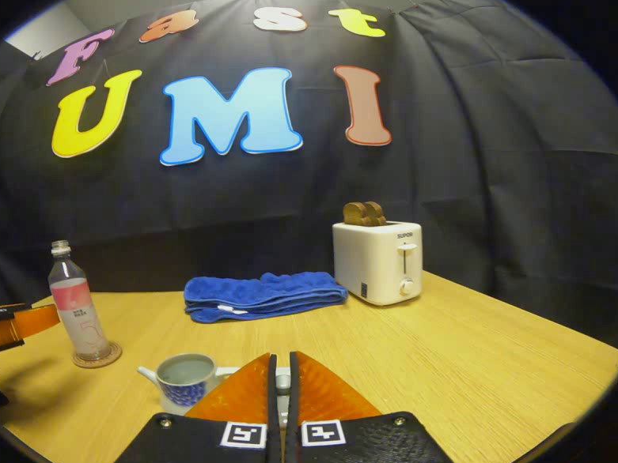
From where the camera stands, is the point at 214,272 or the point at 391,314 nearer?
the point at 391,314

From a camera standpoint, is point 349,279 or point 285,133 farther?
point 285,133

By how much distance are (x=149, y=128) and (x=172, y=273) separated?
0.468 metres

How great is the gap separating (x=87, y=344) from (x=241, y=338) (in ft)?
0.804

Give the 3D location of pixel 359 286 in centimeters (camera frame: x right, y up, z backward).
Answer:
(10.4, -12.5, -49.7)

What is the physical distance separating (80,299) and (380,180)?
758 millimetres

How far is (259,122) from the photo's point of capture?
614mm

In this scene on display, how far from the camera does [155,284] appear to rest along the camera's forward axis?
1.930ft

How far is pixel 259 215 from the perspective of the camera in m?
0.633

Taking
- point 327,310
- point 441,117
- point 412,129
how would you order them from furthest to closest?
1. point 412,129
2. point 441,117
3. point 327,310

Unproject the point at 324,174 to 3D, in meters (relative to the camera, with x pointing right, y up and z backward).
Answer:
(0.045, 0.175, -0.669)

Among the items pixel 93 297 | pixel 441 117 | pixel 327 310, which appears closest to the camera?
pixel 327 310

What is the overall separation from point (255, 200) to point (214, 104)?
1.100 ft

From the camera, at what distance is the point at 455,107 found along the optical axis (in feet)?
2.047

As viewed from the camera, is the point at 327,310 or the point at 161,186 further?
the point at 161,186

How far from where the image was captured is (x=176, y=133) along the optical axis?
1.855ft

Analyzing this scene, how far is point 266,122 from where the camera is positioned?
61.8 centimetres

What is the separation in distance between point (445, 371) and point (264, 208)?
556mm

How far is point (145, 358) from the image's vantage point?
26.4 cm

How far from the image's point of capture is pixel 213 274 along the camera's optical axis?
621 millimetres

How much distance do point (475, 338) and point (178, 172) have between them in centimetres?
73.7

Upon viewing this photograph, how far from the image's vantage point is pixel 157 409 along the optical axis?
0.163 metres

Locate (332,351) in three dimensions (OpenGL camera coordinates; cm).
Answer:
(3.6, -18.2, -30.7)
